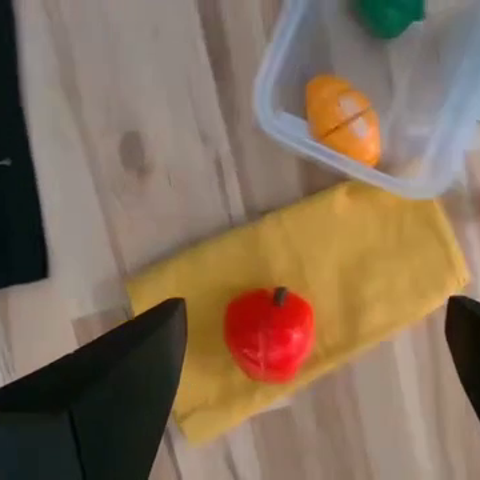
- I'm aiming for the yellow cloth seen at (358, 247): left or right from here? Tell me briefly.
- Right, judging by the image.
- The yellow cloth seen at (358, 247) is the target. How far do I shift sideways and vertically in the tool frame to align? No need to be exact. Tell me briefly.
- Go 44 mm right and 59 mm down.
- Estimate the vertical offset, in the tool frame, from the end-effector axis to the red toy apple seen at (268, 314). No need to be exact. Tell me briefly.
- You'd move 80 mm down.
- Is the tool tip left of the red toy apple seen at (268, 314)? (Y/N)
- N
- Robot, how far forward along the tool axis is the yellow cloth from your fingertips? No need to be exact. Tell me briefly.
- The yellow cloth: 197 mm.
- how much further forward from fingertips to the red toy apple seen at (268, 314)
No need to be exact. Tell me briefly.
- Close to 139 mm.
